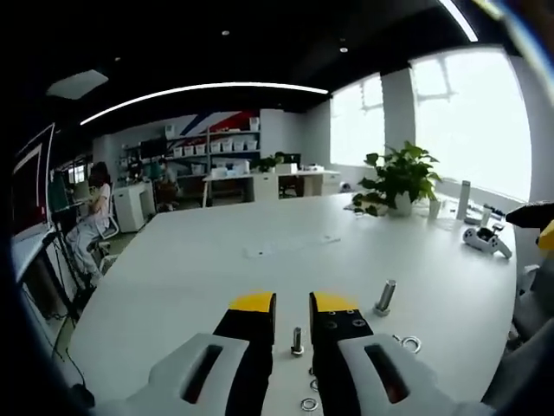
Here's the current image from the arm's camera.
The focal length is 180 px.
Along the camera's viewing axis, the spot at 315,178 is 12 feet out.
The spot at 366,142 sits 11 feet from the camera.
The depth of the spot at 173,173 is 14 feet.
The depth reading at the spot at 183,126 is 13 feet.
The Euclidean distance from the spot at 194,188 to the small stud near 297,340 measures 16 feet.
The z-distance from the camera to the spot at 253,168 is 12 feet.
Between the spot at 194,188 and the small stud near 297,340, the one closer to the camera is the small stud near 297,340.
